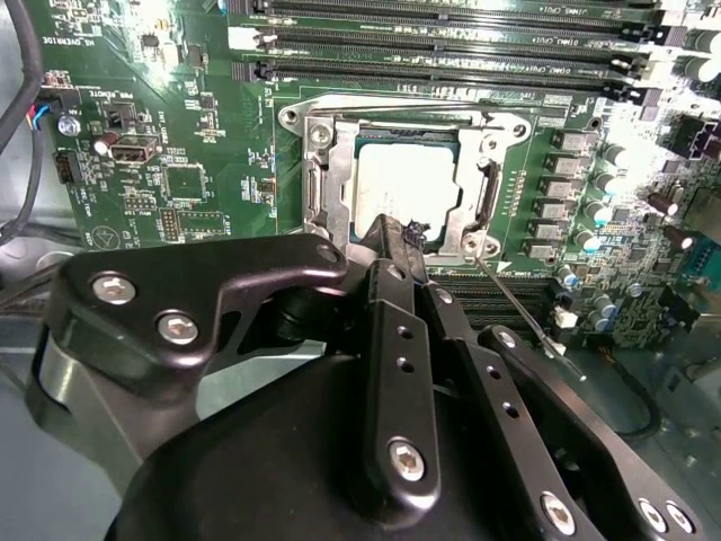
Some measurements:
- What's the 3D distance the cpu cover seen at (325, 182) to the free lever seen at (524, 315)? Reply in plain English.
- 12.3 centimeters
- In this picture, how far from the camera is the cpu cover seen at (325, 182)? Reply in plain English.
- Roughly 18.7 centimeters from the viewpoint.
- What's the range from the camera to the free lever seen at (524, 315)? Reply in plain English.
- Depth: 22.8 centimeters.
